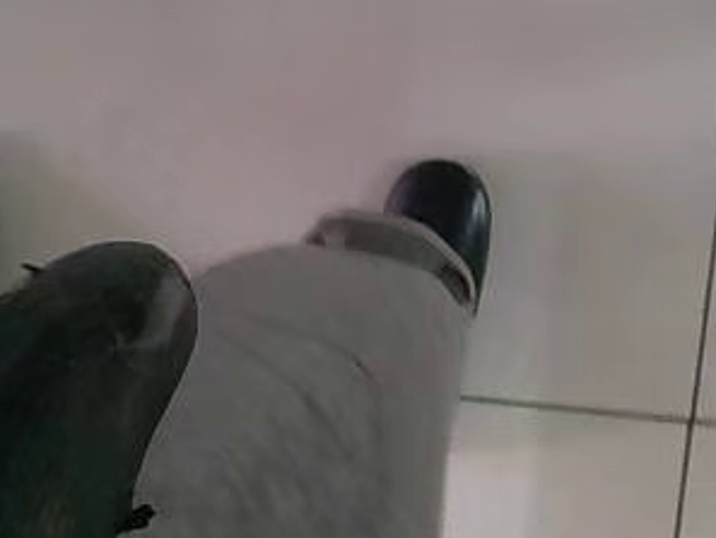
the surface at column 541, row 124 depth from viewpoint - 63 cm
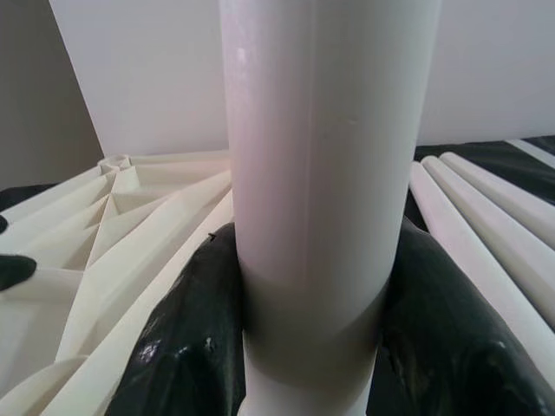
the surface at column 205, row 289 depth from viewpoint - 6 cm
